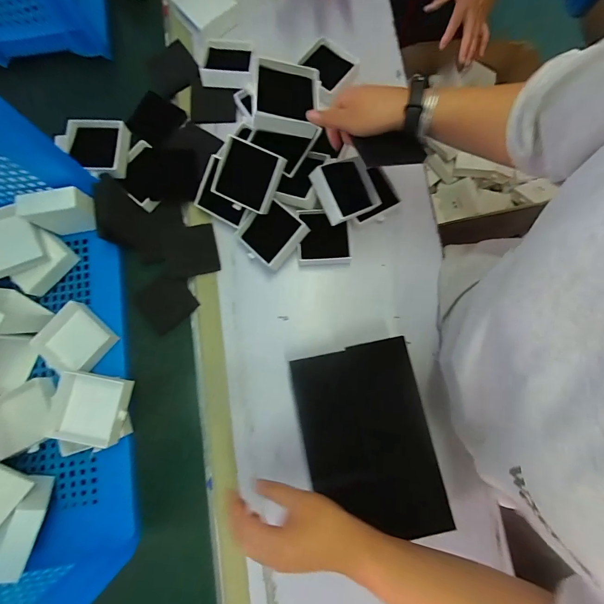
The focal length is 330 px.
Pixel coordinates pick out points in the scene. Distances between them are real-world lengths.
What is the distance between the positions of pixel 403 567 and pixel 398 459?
138 mm

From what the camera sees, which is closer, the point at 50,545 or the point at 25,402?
the point at 50,545

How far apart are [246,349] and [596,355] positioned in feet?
1.469

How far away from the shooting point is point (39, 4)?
1.727 feet

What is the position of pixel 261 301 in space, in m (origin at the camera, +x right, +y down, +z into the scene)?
(-0.068, -0.001, 0.568)

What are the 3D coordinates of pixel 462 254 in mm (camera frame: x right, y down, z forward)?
(269, -79, 559)

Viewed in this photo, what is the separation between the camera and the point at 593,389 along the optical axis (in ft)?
0.668

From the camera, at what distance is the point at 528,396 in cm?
23.9

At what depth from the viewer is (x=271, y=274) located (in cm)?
56.8

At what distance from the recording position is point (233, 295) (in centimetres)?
56.7

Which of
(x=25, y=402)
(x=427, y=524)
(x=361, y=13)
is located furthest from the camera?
(x=361, y=13)

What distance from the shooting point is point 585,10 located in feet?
5.504

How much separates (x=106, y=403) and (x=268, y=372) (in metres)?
0.242

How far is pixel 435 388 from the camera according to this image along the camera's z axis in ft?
1.761

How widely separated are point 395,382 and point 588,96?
1.146ft

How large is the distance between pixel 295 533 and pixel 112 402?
1.091 ft

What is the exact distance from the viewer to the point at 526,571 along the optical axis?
50.8cm

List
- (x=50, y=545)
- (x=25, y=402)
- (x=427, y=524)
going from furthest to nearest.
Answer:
(x=25, y=402) → (x=50, y=545) → (x=427, y=524)

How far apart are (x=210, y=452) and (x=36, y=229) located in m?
0.447

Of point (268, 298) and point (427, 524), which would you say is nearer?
point (427, 524)

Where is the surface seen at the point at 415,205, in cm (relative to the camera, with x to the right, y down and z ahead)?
(19.5, -16.6, 57.5)

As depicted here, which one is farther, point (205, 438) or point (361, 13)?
point (361, 13)

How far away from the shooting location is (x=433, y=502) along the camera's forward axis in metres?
0.419
